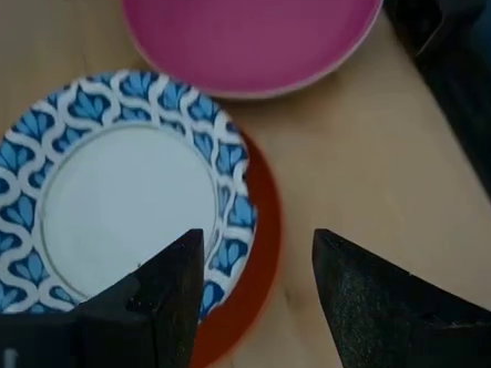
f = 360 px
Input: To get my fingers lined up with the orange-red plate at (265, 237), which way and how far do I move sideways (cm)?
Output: About 1 centimetre to the right.
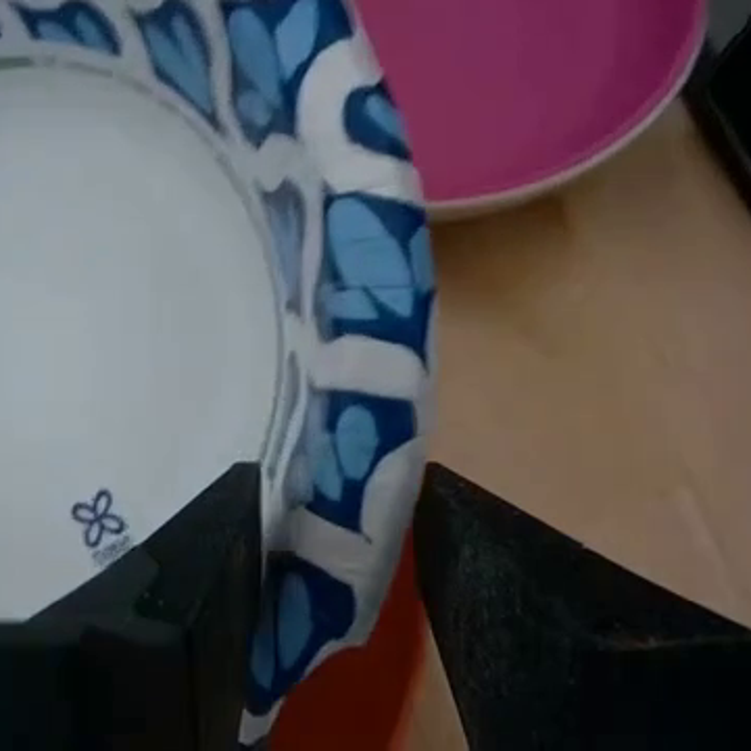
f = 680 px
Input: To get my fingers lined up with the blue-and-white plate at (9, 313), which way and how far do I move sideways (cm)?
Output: About 7 centimetres to the left.
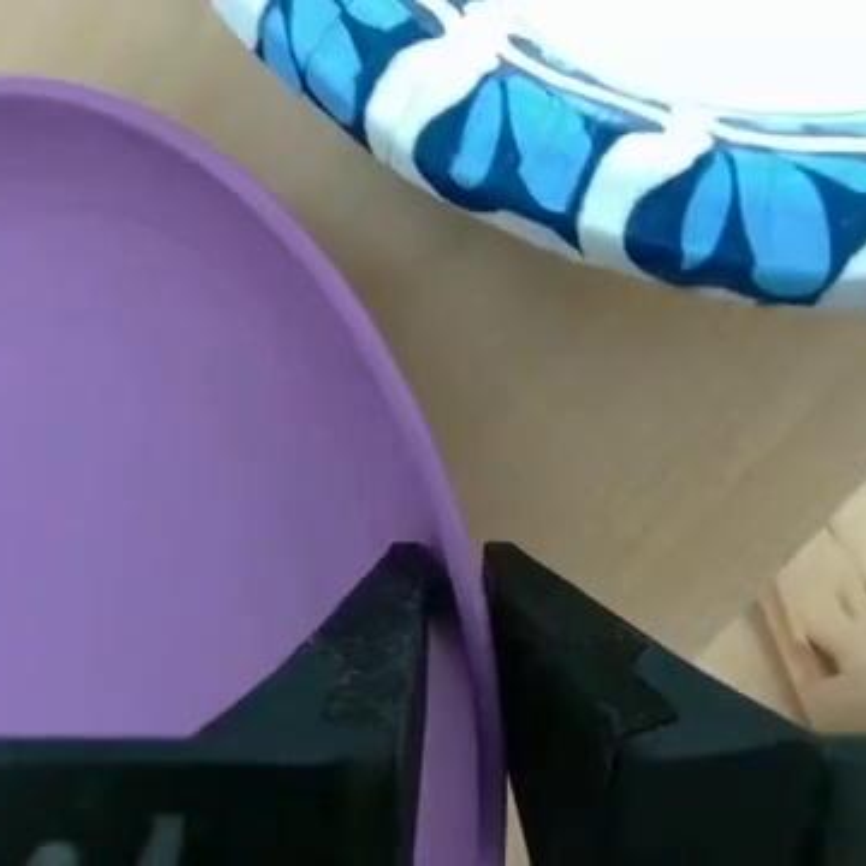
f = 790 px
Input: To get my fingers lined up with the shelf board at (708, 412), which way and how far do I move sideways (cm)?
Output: About 4 centimetres to the right.
